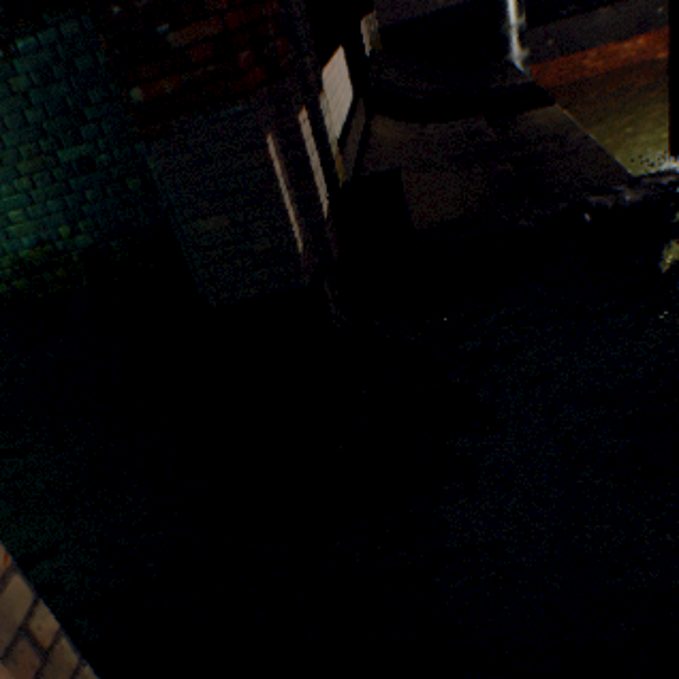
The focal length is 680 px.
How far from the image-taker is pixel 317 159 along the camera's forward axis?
4639 mm

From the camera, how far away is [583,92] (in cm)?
1637

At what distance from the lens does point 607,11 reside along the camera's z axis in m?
15.7

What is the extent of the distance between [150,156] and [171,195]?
38 centimetres

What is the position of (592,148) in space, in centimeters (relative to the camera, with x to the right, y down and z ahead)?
(232, -167, 678)

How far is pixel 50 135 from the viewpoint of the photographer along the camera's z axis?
482 centimetres

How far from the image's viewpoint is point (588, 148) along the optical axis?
682 cm

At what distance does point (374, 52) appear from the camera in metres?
13.3

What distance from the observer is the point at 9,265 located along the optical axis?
5.25m

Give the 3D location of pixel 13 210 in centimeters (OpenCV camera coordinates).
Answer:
(-232, -86, 506)

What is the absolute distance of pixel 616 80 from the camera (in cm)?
1623

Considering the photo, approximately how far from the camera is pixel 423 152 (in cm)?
759

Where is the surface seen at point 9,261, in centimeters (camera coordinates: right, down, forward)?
(-247, -52, 523)
